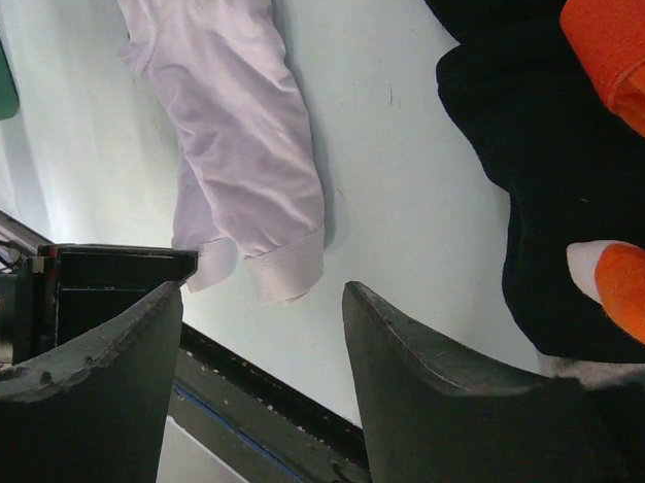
Input: For this frame, decide whether the end effector is aligned with the white fabric at (204, 49) to within 5 centimetres.
Output: yes
Input: L/R offset to the cloth at (596, 184) from the tips? (in cm) Number only. Positive means right.
Output: 10.5
Input: How far to go forward till I'm level with the white fabric at (204, 49)? (in cm) Number only.
Output: 17.3
Input: Quick check: fingertips to the cloth at (596, 184), along the approach axis, how far? (in cm) Number only.
Output: 1.9
